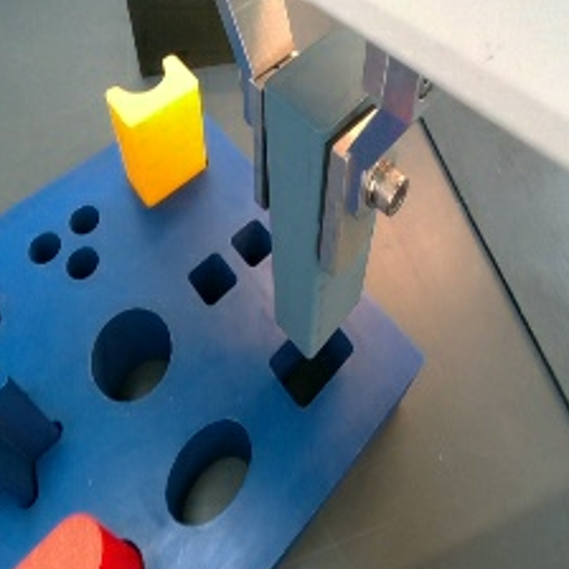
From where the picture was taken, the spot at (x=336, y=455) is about 19.9 cm away.
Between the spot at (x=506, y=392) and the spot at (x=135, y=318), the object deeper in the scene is the spot at (x=506, y=392).
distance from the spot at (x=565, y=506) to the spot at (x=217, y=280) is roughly 24.4 cm
